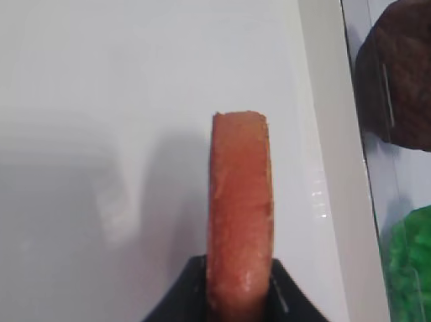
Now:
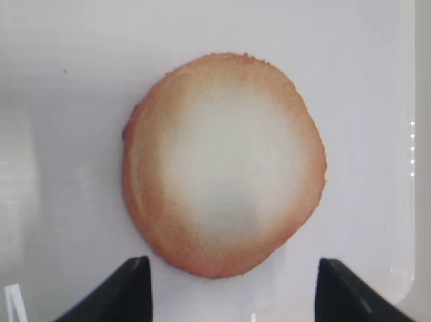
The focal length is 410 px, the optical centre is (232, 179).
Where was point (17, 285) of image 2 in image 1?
out of view
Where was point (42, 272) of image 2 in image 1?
out of view
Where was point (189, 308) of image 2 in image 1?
out of view
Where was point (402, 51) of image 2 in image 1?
[303, 122]
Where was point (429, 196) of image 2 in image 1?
[352, 259]
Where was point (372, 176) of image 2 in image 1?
[291, 247]
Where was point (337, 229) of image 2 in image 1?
hidden
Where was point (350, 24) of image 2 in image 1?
[247, 104]
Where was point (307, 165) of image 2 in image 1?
hidden
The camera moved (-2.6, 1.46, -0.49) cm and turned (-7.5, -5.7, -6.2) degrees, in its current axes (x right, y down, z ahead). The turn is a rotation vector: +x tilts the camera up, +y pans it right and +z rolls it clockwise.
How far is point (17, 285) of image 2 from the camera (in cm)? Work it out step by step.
Same point in image 1: out of view, so can't triangulate
Estimated depth ≈ 15.8 cm
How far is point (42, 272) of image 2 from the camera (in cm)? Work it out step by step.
Same point in image 1: out of view, so can't triangulate
Estimated depth ≈ 16.1 cm
